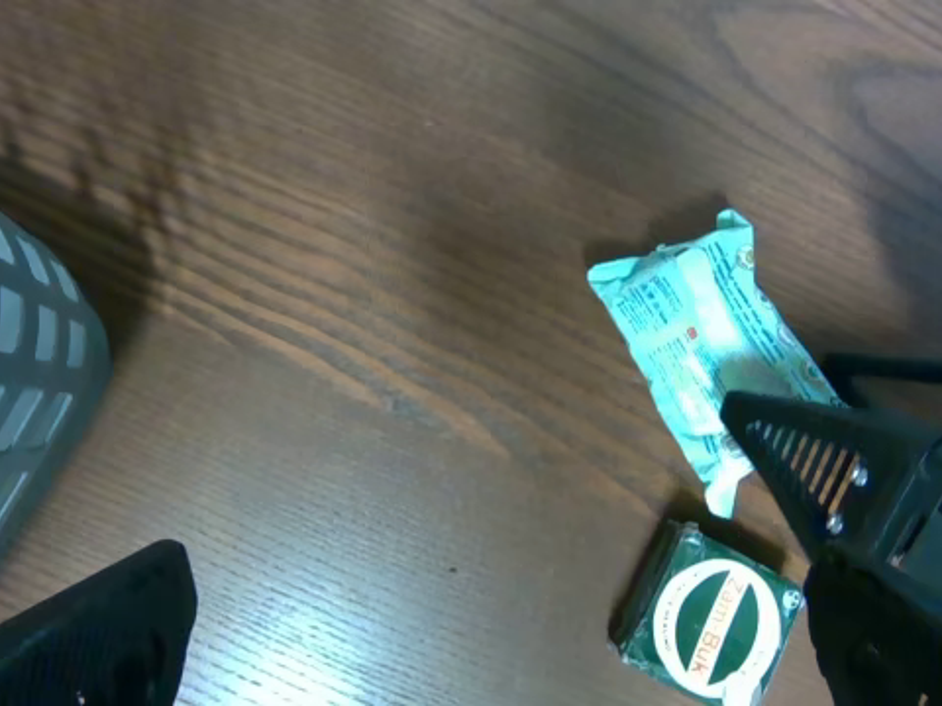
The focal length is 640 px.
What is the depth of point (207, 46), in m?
0.31
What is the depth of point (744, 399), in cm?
25.4
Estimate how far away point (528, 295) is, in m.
0.31
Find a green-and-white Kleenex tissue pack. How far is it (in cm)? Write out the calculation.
Position in the image: (711, 342)
Endpoints: (654, 395), (786, 326)
Size in pixels = sqrt((786 - 654)**2 + (395 - 326)**2) = 149 px
True size ~ 6.4 cm
Distance from the camera = focal length * true size / size in pixels = 640 * 6.4 / 149 = 27.5 cm
